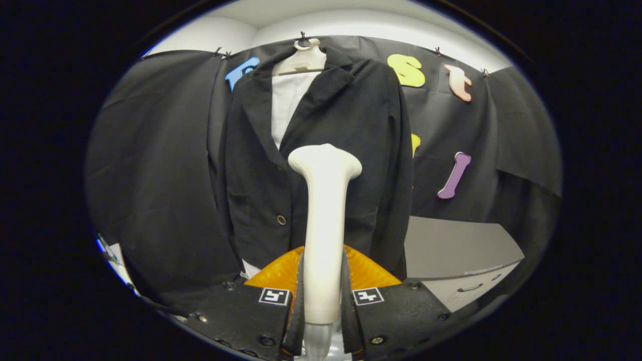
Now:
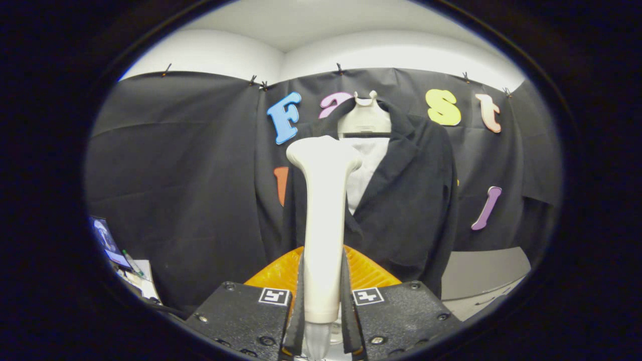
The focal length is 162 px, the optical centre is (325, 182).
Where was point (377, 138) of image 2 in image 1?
[311, 72]
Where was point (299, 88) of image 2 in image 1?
[259, 54]
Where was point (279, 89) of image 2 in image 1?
[241, 57]
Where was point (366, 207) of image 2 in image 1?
[292, 136]
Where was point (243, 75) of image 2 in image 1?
[209, 48]
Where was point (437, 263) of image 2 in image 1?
[392, 223]
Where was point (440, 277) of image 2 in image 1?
[401, 242]
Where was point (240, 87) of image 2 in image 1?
[203, 58]
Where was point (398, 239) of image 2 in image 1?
hidden
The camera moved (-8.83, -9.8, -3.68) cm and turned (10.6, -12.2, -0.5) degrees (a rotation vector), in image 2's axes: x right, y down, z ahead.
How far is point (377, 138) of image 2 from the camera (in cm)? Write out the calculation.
In image 1: (311, 72)
Lens distortion: too large to triangulate
Estimated depth ≈ 34.2 cm
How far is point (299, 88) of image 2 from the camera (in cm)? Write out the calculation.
In image 1: (259, 54)
Lens distortion: too large to triangulate
Estimated depth ≈ 92.4 cm
